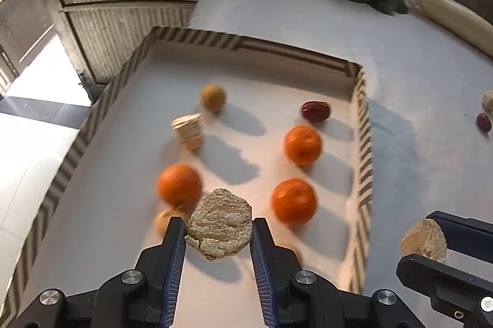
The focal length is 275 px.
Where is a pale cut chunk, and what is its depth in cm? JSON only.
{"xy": [188, 132], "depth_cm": 20.9}
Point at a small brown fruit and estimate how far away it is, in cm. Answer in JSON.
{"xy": [213, 97], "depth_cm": 23.2}
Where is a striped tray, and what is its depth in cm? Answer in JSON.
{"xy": [360, 156], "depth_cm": 20.1}
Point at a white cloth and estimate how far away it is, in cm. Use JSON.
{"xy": [442, 147], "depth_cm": 22.8}
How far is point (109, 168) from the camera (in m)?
0.220
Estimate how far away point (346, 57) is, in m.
0.290
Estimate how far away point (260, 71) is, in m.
0.269
